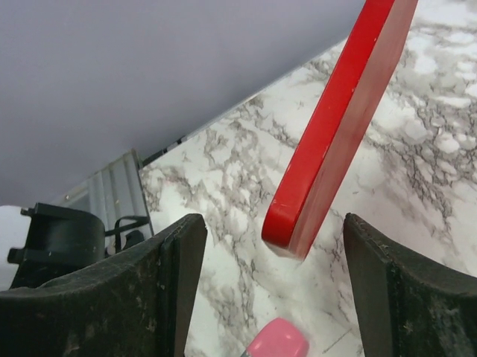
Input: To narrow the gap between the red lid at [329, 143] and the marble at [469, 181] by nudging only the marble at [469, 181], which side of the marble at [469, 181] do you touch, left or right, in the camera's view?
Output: Right.
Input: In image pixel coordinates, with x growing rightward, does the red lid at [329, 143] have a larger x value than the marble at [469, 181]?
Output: No.
